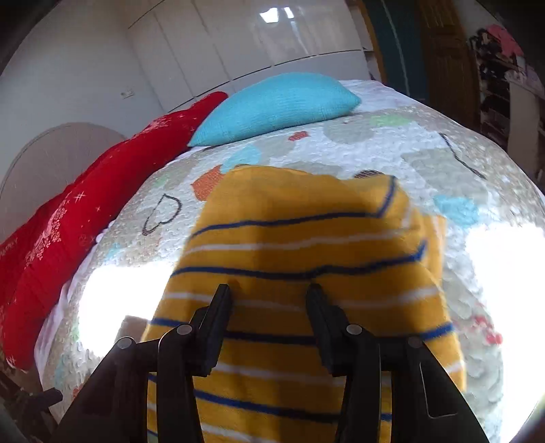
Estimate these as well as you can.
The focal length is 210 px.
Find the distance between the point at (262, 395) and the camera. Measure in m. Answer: 0.08 meters or so.
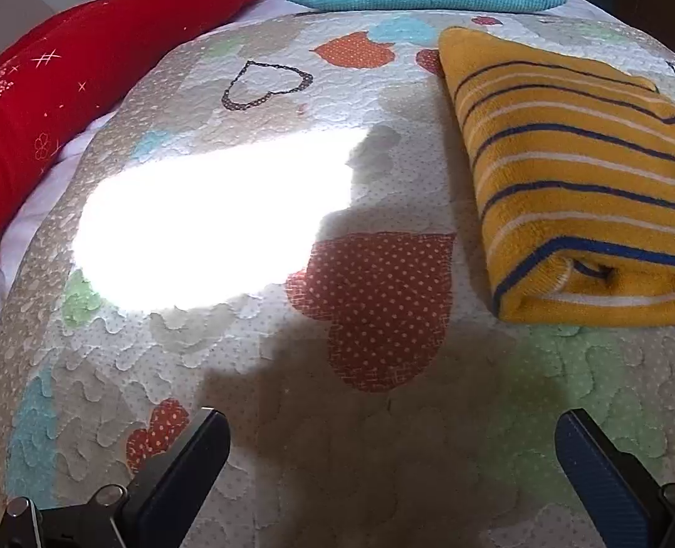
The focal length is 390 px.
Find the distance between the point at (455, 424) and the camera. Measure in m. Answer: 0.14 meters or so.
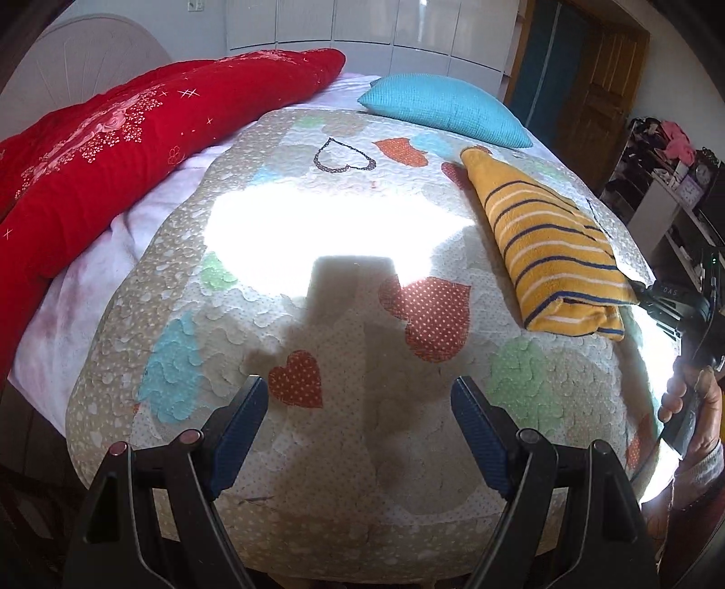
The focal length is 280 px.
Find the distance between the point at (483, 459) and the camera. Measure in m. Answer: 0.08 meters or so.
